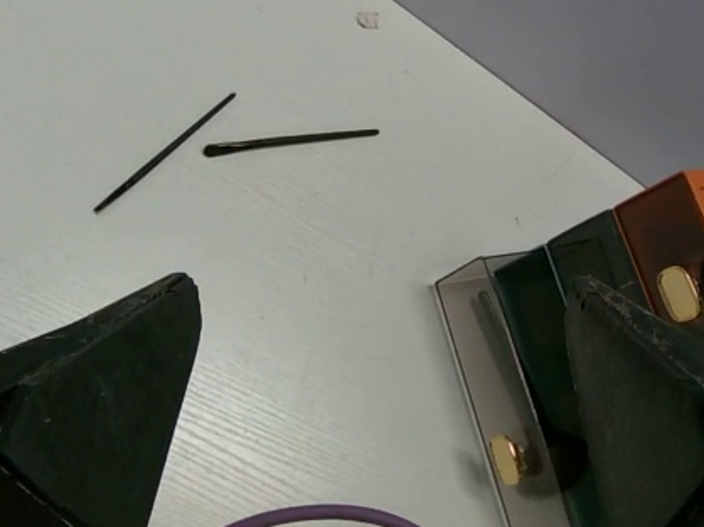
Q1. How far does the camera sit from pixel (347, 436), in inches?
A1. 20.8 inches

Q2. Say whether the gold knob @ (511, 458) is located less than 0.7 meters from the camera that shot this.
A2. Yes

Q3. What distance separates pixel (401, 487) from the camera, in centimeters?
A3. 53.4 centimeters

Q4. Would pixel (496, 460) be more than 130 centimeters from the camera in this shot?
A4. No

